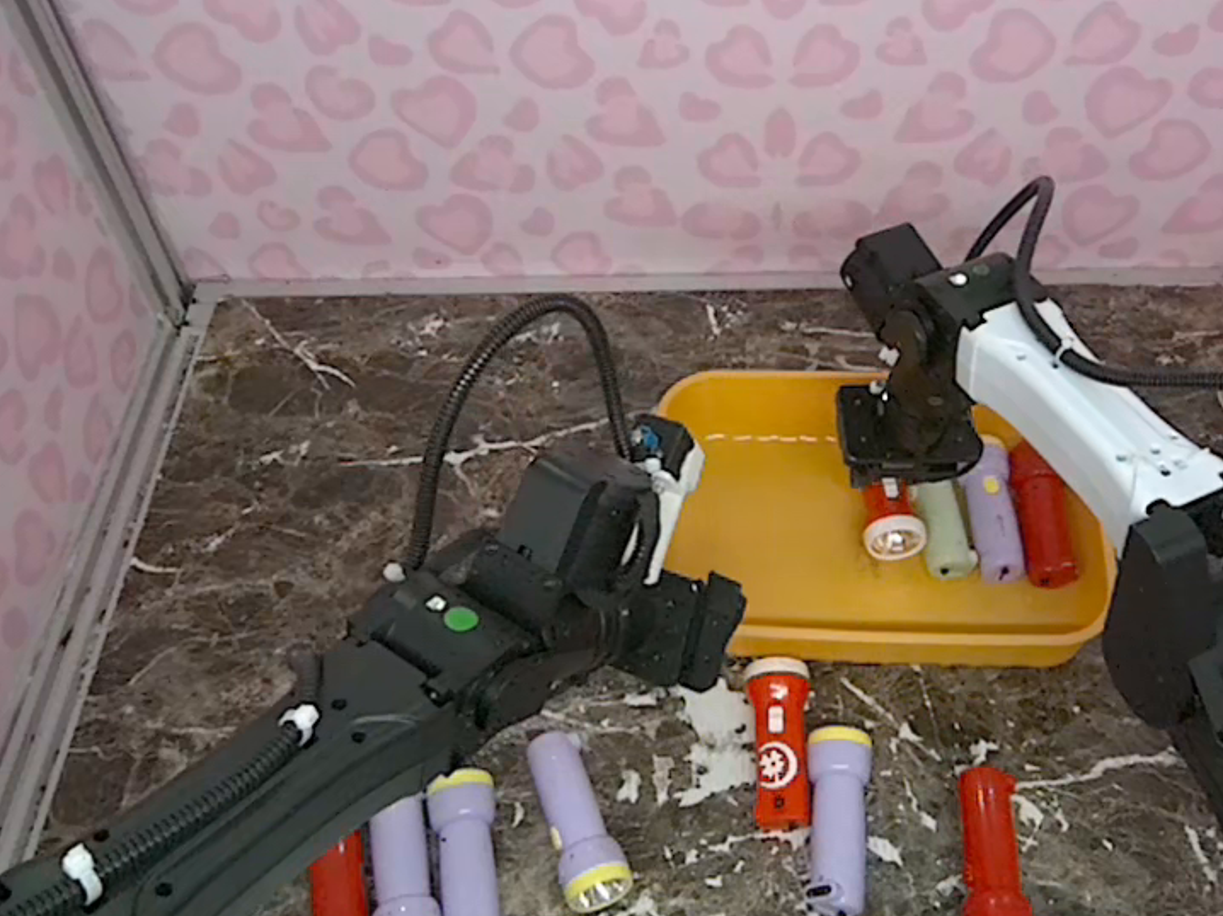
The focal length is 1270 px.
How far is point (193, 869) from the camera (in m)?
0.46
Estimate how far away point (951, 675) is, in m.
0.96
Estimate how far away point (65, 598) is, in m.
1.07
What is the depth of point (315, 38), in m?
1.06
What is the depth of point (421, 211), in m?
1.20
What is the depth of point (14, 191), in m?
1.03
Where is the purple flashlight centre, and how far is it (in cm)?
(838, 756), 89.4 cm
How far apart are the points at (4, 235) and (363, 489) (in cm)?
34.6
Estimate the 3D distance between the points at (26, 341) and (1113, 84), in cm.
93.9
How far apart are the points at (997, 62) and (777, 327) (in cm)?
30.8
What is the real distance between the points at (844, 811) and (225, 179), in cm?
78.5
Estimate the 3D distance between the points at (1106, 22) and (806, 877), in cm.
71.8
